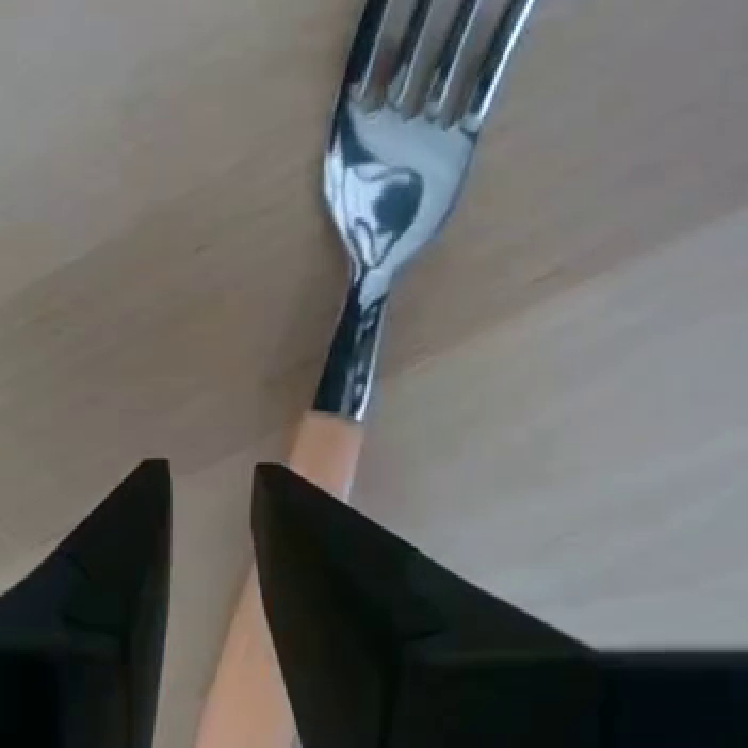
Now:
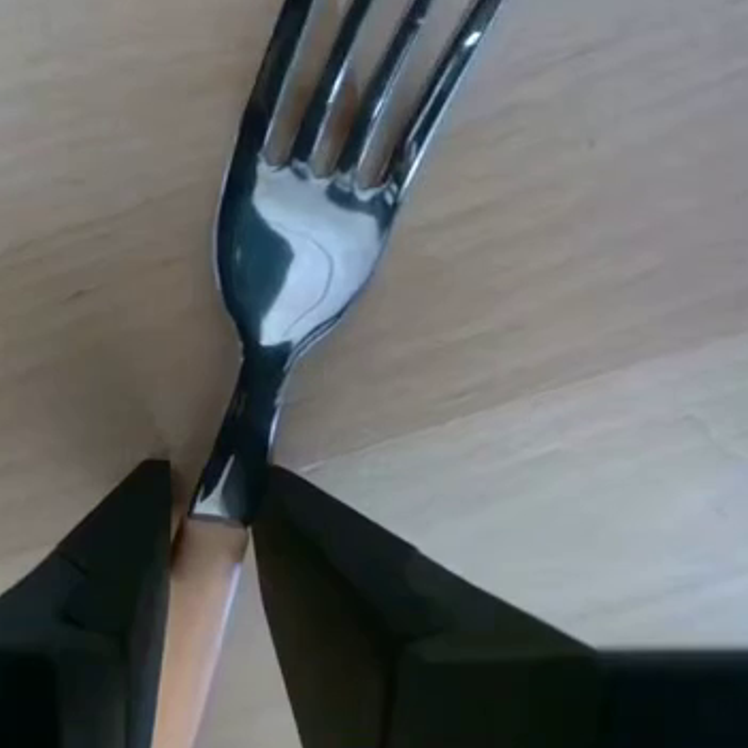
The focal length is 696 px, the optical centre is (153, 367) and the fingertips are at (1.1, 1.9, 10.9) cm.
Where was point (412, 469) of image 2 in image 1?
[513, 351]
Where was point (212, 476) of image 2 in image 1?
[328, 381]
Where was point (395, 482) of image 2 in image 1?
[500, 364]
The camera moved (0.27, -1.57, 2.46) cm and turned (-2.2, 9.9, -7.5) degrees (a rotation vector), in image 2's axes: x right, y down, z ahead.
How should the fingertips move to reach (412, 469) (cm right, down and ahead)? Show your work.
In image 1: (513, 351)
Lens distortion: small
With the camera's turn undone = (513, 351) rotated by (2.2, -9.9, 7.5) degrees = (373, 363)
Disparity in y = 363 − 469 = -106 px
Pixels from centre = 363 − 367 = -4 px
Depth = (focal length × move down − pixels from centre × move ahead) ÷ disparity = (696 × (-1.57) − (-4) × 2.46) ÷ (-106) = (-1092.72 − (-9.84)) ÷ (-106) = -1082.88 ÷ (-106) = 10.2 cm
Right of the camera = (x − centre x) × depth ÷ focal length = (412 − 153) × 10.2 ÷ 696 = 3.8 cm
Down from the camera = (y − centre y) × depth ÷ focal length = (469 − 367) × 10.2 ÷ 696 = 1.5 cm
Offset = (right, down, depth) − fingertips = (3.8, 1.5, 10.2) − (1.1, 1.9, 10.9) = (2.7, -0.4, -0.7) cm
Between the fingers? maybe
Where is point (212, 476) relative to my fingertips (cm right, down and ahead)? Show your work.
In image 1: (328, 381)
Lens distortion: small
With the camera's turn undone = (328, 381) rotated by (2.2, -9.9, 7.5) degrees = (203, 369)
Disparity in y = 369 − 476 = -107 px
Pixels from centre = 369 − 367 = 2 px
Depth = (focal length × move down − pixels from centre × move ahead) ÷ disparity = (696 × (-1.57) − 2 × 2.46) ÷ (-107) = (-1092.72 − 4.92) ÷ (-107) = -1097.64 ÷ (-107) = 10.3 cm
Right of the camera = (x − centre x) × depth ÷ focal length = (212 − 153) × 10.3 ÷ 696 = 0.9 cm
Down from the camera = (y − centre y) × depth ÷ focal length = (476 − 367) × 10.3 ÷ 696 = 1.6 cm
Offset = (right, down, depth) − fingertips = (0.9, 1.6, 10.3) − (1.1, 1.9, 10.9) = (-0.2, -0.3, -0.6) cm
Between the fingers? yes
